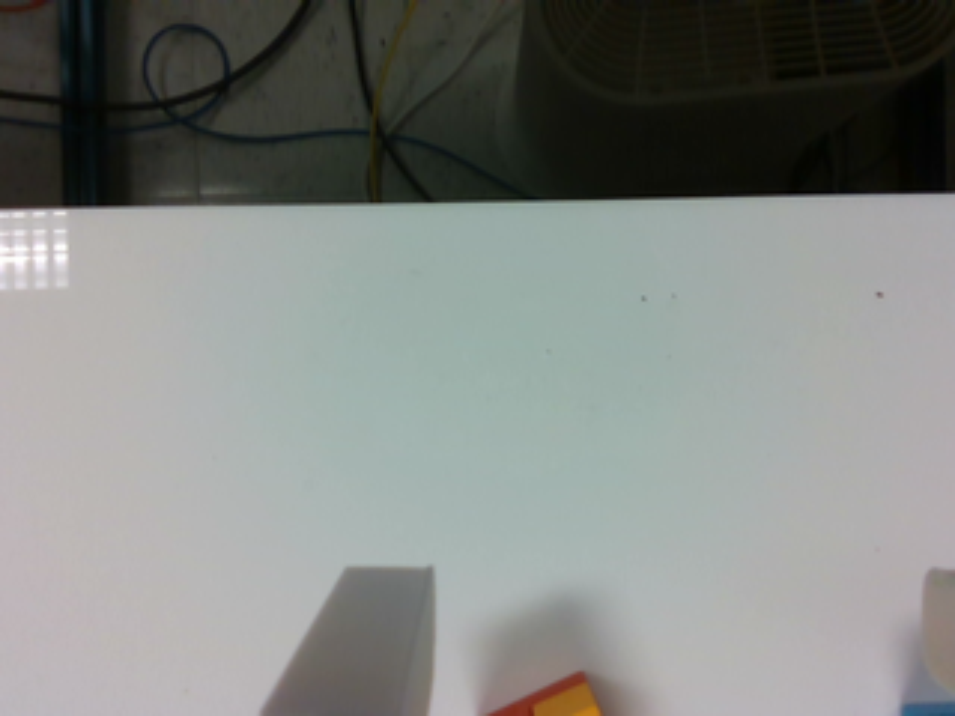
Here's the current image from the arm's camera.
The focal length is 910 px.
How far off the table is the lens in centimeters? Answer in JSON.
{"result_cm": 31.3}

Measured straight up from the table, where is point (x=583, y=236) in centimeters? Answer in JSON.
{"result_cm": 0.0}

